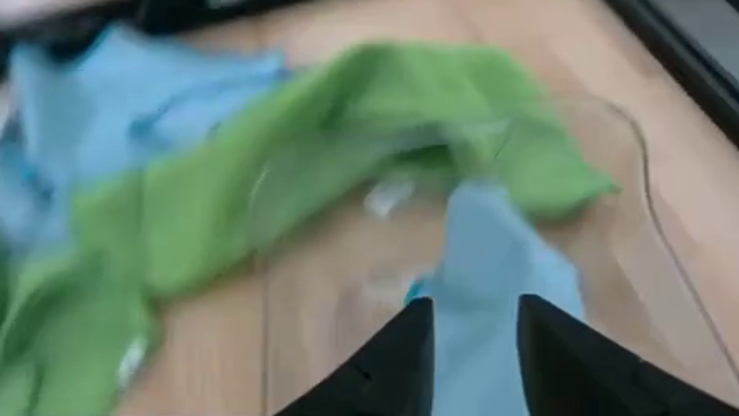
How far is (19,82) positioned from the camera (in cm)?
41.5

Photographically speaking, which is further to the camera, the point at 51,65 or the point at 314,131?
the point at 51,65

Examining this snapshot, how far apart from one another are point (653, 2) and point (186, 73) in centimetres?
37.6

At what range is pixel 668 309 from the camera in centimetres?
25.6

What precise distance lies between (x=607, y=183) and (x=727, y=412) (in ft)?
0.828

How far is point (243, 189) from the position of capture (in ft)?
1.019

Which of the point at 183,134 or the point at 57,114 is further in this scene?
the point at 57,114

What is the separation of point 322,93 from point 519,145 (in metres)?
0.127

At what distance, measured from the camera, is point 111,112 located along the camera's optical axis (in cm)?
42.7

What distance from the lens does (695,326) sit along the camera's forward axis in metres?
0.247

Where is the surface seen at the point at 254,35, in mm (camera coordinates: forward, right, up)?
(481, -103, 156)

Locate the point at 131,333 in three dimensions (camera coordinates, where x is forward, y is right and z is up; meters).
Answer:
(0.304, -0.136, -0.072)

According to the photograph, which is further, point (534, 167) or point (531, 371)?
point (534, 167)

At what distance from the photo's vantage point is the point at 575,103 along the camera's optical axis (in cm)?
36.1

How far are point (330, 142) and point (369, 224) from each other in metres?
0.059

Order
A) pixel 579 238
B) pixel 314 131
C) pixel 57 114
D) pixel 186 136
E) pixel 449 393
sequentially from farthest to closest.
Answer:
pixel 57 114 → pixel 186 136 → pixel 314 131 → pixel 579 238 → pixel 449 393

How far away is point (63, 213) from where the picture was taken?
1.151 ft

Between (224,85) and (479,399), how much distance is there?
298 mm

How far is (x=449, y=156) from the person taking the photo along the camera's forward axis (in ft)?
1.096

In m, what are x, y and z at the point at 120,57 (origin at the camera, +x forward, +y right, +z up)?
(0.463, -0.211, 0.128)

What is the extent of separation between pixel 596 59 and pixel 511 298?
24.9 centimetres

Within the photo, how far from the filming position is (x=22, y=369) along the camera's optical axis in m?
0.297

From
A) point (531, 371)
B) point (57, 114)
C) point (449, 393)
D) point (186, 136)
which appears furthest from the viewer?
point (57, 114)
